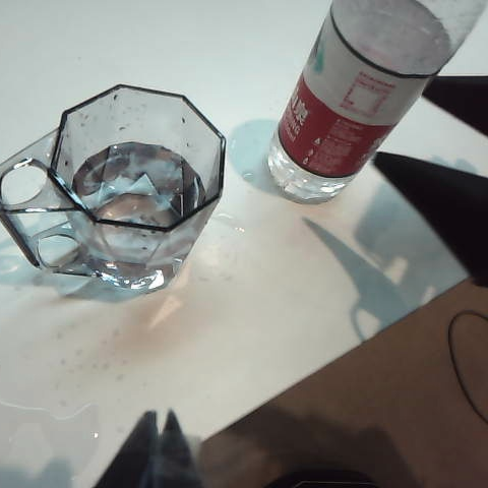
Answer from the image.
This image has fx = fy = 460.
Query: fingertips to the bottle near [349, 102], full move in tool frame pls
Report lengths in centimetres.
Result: 8.4 centimetres to the right; 2.6 centimetres up; 18.9 centimetres forward
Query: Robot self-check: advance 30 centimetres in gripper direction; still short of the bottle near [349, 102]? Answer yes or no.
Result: no
